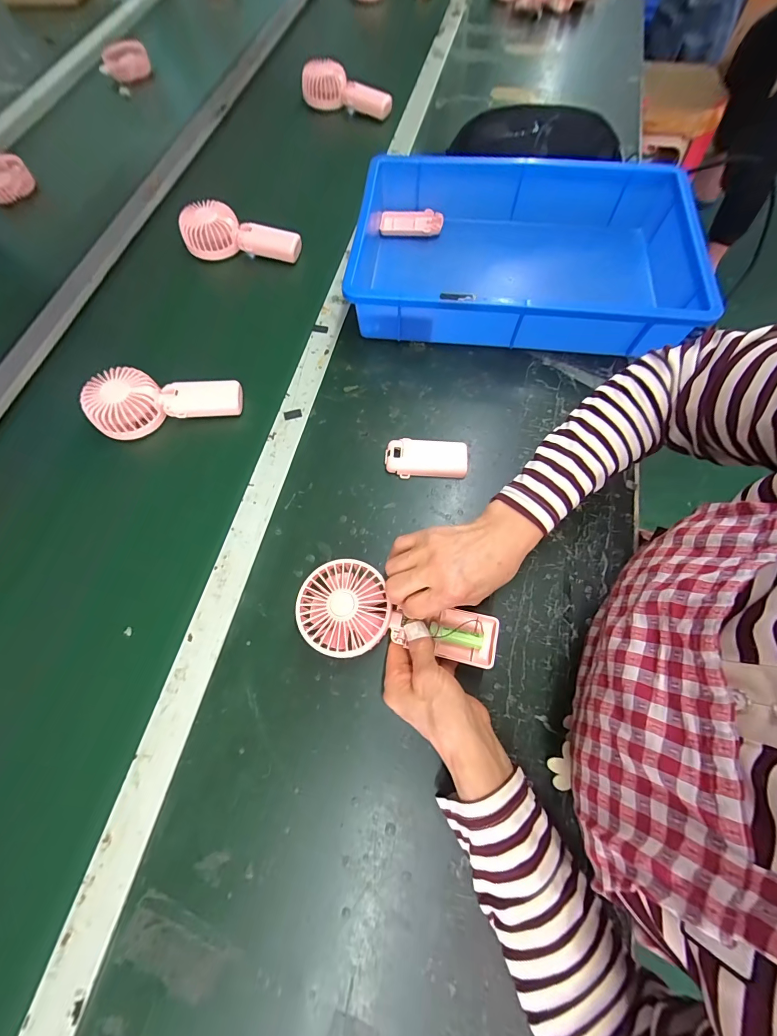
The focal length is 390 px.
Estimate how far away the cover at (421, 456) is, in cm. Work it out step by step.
Edges: (384, 458), (468, 458)
True size ≈ 9.8 cm
Size in the image = 468 − 384 = 84 px
Depth = focal length × true size / size in the image = 390 × 9.8 / 84 = 45.5 cm
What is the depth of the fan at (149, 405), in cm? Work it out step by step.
Edges: (80, 403), (243, 403)
True size ≈ 20.6 cm
Size in the image = 243 − 80 = 163 px
Depth = focal length × true size / size in the image = 390 × 20.6 / 163 = 49.3 cm
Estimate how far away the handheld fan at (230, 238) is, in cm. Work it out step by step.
Edges: (180, 233), (300, 235)
True size ≈ 19.2 cm
Size in the image = √((300 − 180)² + (235 − 233)²) = 120 px
Depth = focal length × true size / size in the image = 390 × 19.2 / 120 = 62.4 cm
